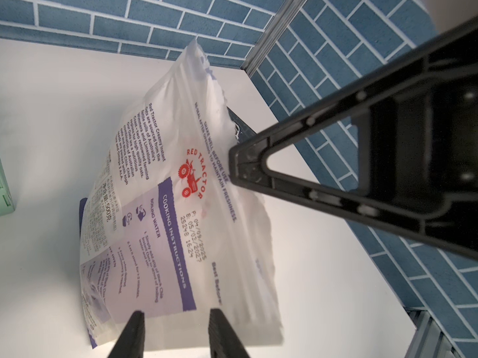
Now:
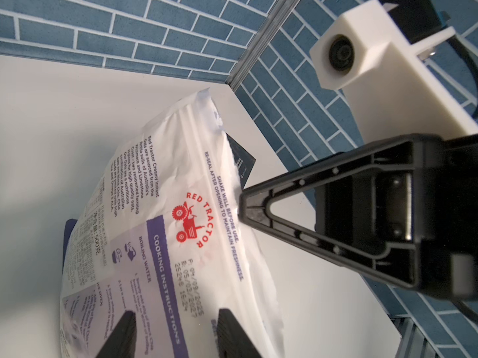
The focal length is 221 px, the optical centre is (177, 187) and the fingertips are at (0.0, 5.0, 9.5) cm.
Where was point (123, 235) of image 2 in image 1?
[135, 200]
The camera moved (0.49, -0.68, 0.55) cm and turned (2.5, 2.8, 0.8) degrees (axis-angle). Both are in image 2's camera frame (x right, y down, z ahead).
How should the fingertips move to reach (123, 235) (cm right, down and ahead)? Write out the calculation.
In image 1: (135, 200)
Lens distortion: small, but non-square pixels can throw off triangulation
Depth by eye ≈ 12.4 cm
Right of the camera ≈ -3.0 cm
Down from the camera ≈ 2.5 cm
From the fingertips = (right, down, depth) - fingertips = (-3.0, 2.5, 12.4) - (0.0, 5.0, 9.5) = (-3.0, -2.5, 2.9) cm
Between the fingers? no
